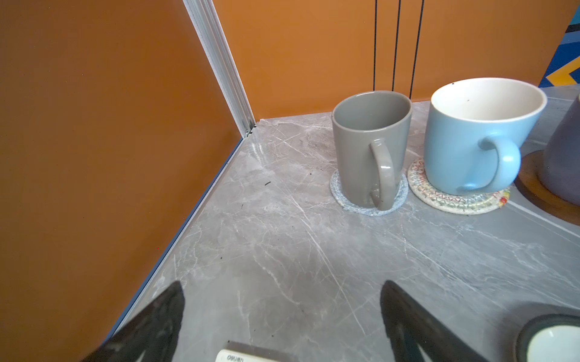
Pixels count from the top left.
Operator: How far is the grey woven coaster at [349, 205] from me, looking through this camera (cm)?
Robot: 28 centimeters.
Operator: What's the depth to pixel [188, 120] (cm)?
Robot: 40 centimeters.
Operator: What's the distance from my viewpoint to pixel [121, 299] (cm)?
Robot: 27 centimeters.
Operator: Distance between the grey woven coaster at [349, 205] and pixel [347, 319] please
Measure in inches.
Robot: 5 inches.
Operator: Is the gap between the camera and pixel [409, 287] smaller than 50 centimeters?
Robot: Yes.
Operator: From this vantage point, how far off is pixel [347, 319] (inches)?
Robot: 8 inches.
